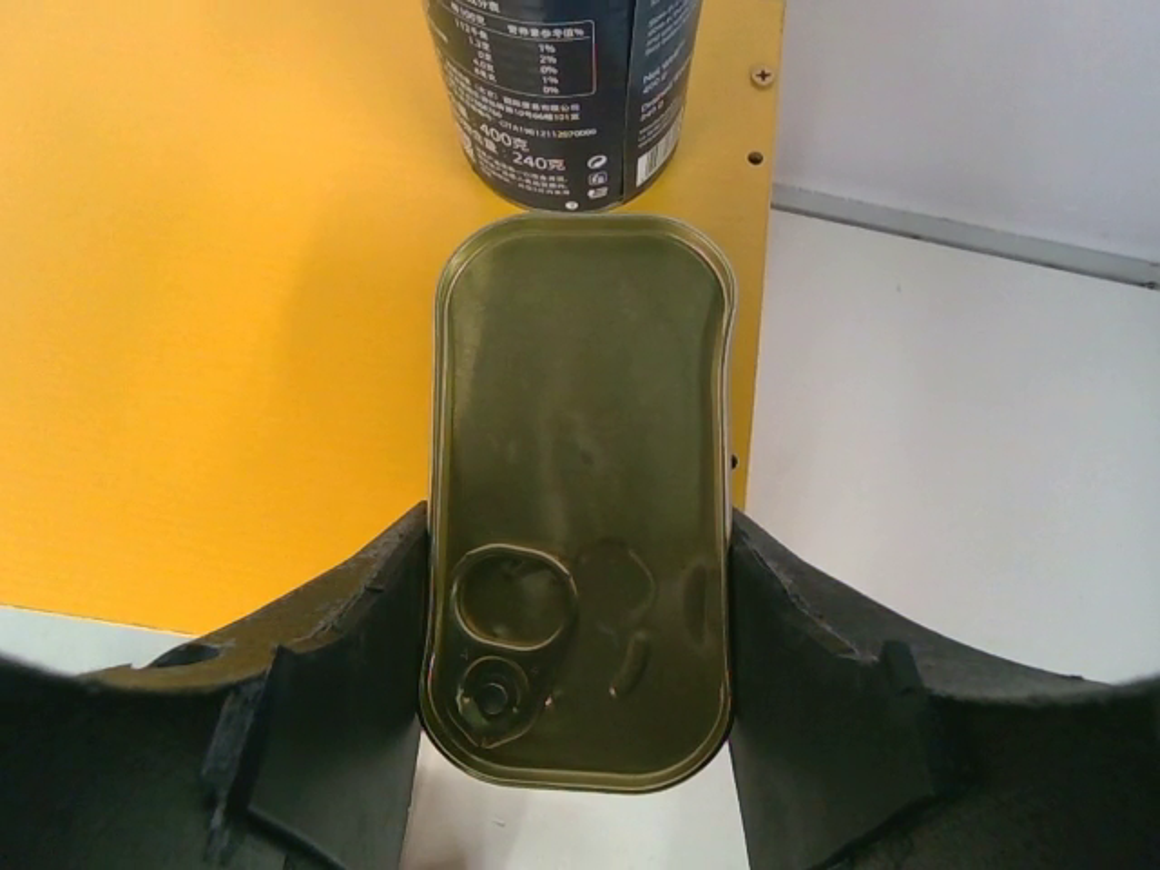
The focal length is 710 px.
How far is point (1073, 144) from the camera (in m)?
0.52
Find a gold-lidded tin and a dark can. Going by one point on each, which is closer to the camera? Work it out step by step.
Gold-lidded tin: pixel (577, 660), depth ~ 12.0 cm
Dark can: pixel (566, 89), depth ~ 17.0 cm
Comparison: 12.0 < 17.0
Closer to the camera: gold-lidded tin
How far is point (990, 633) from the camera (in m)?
0.53
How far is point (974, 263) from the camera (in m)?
0.61
